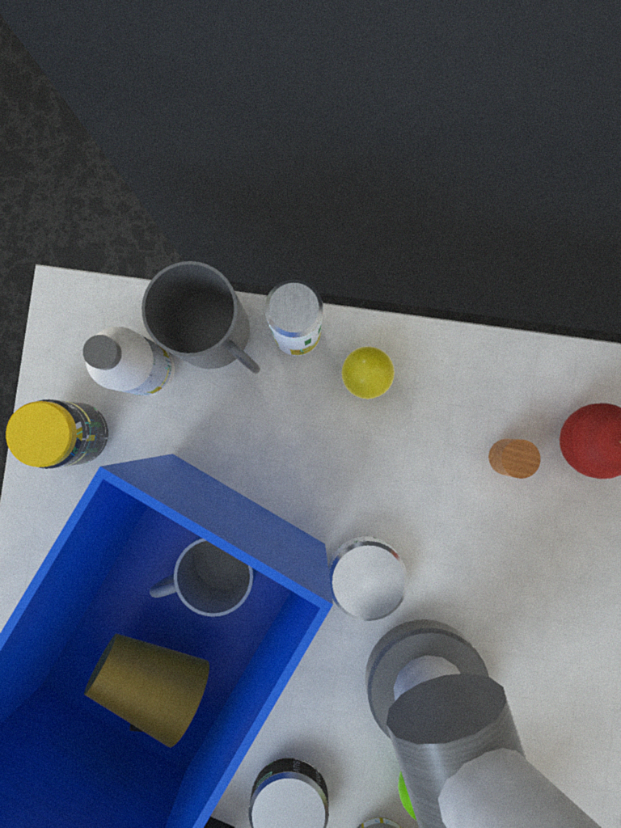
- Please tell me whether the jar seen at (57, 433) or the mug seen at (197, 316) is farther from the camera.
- the mug
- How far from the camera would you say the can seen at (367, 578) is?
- ~59.7 cm
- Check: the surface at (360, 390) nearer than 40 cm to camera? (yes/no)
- no
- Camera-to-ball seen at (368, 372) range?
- ~58.1 cm
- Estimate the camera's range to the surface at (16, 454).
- ~53.8 cm
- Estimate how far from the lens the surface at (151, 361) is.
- ~54.6 cm
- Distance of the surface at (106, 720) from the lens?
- ~62.4 cm
